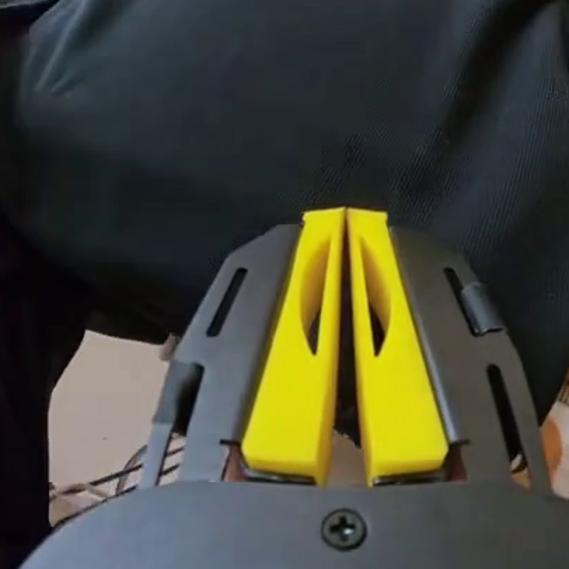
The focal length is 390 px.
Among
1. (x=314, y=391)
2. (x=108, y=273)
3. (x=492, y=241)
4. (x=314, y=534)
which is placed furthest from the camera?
(x=108, y=273)

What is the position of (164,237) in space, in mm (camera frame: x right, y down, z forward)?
(-64, -23, 202)

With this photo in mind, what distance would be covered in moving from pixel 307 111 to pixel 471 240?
4.19 inches

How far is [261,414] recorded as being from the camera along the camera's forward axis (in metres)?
0.07

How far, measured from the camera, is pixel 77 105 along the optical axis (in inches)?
8.65

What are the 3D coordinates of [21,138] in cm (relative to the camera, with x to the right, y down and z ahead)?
(-18.7, -9.3, 23.0)

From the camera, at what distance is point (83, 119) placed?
0.22m

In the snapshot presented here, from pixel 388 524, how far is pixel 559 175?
0.598 feet

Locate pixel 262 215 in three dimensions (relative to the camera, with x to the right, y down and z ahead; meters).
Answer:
(-0.011, -0.033, 0.186)

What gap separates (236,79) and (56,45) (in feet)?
0.55

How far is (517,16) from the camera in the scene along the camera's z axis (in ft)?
0.59

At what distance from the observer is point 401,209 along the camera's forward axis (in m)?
0.17

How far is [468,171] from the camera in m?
0.17

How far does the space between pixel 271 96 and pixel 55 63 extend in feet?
0.58

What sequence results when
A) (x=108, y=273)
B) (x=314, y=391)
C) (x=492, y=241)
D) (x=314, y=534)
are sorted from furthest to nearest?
(x=108, y=273), (x=492, y=241), (x=314, y=391), (x=314, y=534)

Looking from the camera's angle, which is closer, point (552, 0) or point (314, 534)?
point (314, 534)

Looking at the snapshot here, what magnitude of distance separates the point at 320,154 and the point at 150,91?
0.373 feet

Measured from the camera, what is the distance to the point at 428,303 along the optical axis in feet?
0.27

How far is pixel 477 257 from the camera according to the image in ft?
0.51

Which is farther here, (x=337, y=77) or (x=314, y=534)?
(x=337, y=77)

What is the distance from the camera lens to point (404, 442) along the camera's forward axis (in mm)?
63

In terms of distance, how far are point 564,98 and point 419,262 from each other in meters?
0.16

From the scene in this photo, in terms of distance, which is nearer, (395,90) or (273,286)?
(273,286)
